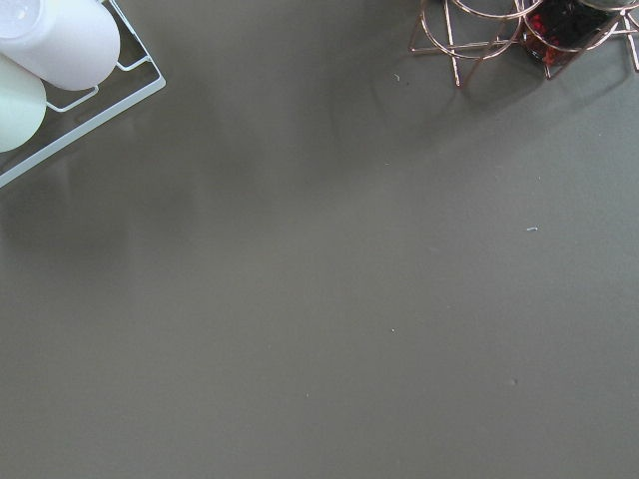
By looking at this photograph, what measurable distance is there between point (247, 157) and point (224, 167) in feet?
0.077

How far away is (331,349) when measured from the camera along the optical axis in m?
0.418

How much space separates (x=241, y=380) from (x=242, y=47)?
12.49 inches

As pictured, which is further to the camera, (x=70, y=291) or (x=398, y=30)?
(x=398, y=30)

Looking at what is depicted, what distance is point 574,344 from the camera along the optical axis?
417 millimetres

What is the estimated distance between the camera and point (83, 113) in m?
0.443

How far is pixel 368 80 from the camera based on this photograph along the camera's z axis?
451 millimetres

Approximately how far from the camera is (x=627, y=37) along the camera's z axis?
0.457 meters

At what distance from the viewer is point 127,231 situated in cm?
43.1

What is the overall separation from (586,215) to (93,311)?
464 millimetres

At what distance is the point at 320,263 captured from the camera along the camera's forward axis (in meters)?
0.428

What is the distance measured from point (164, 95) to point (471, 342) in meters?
0.370

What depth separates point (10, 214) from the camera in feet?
1.420

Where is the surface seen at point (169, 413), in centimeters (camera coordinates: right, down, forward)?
(-13.3, 15.1, 41.0)

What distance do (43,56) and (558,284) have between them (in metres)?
0.454

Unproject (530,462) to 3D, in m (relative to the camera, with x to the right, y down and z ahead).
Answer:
(0.184, 0.192, 0.403)

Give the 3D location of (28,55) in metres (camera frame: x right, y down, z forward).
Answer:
(-0.197, -0.126, 0.311)

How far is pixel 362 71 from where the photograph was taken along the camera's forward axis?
453 millimetres

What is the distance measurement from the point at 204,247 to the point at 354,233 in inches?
5.52

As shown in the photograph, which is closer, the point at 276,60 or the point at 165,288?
the point at 165,288
